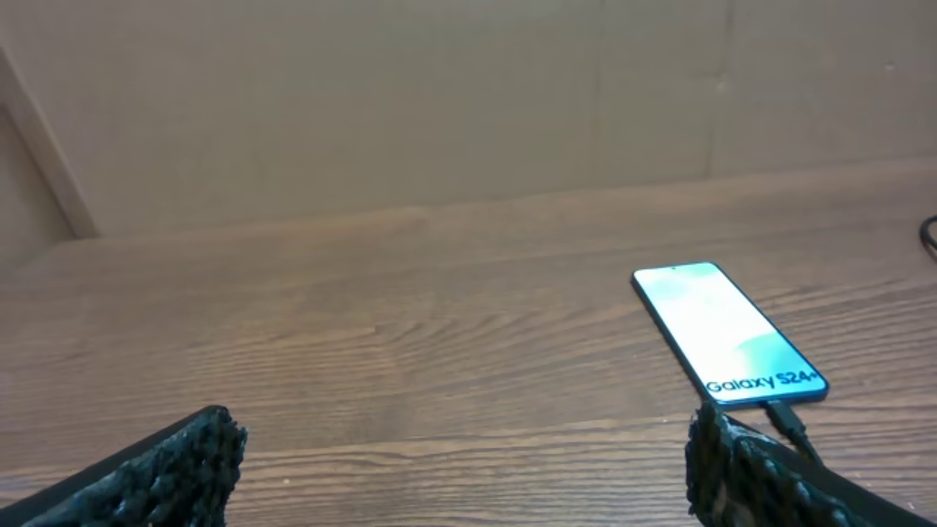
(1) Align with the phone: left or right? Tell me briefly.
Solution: From what I can see, right.
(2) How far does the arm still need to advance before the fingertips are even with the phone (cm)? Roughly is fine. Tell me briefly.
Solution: 18 cm more.
